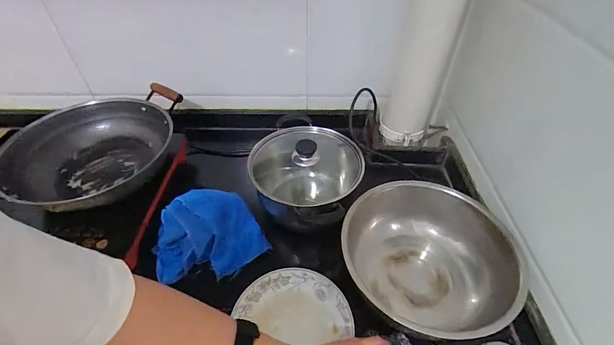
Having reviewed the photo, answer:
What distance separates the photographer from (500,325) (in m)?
0.443

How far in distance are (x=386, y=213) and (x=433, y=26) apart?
0.443m

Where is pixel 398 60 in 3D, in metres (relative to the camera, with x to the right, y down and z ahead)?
(0.229, -0.279, 0.801)

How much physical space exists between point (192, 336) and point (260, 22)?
0.573 meters

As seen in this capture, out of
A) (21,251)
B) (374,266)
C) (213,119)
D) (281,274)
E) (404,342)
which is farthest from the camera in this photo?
(213,119)

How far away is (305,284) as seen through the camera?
563 millimetres

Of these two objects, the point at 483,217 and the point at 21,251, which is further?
the point at 483,217

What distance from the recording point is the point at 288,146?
0.686 m

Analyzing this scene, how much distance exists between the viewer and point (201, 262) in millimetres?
583

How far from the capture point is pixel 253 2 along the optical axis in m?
0.591

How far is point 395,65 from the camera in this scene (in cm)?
81.1

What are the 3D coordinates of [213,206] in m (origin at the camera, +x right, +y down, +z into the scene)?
(-0.184, 0.066, 0.629)

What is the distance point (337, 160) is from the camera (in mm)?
696

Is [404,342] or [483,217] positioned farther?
[483,217]

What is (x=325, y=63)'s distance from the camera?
31.95 inches

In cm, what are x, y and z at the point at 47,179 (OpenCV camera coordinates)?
(-50.5, 1.3, 62.4)

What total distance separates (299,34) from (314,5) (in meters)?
0.075

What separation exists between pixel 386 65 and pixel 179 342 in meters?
0.745

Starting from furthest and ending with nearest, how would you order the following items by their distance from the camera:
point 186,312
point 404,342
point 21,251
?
point 404,342
point 186,312
point 21,251

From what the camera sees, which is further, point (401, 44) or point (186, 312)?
point (401, 44)

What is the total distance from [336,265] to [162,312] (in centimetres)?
46.5

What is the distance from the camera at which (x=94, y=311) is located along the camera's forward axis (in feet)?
0.863

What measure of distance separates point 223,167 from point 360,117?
371mm
